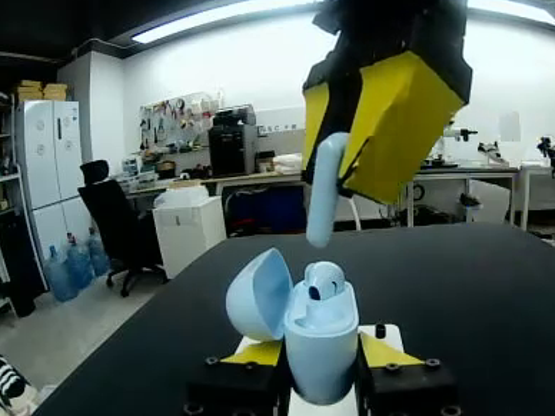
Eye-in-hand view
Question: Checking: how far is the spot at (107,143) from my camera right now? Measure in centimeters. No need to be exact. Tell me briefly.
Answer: That's 325 cm.

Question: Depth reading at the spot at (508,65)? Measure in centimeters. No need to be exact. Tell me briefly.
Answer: Roughly 232 cm.

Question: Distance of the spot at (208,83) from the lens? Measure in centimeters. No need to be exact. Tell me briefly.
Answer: It's 319 cm away.

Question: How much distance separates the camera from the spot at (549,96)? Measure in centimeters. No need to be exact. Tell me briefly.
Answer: Roughly 220 cm from the viewpoint.

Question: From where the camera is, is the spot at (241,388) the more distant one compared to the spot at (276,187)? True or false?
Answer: false

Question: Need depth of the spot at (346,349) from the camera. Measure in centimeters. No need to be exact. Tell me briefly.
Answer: Roughly 8 cm.

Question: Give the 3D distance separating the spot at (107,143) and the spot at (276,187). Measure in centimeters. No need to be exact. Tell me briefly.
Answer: Straight line: 221 cm.

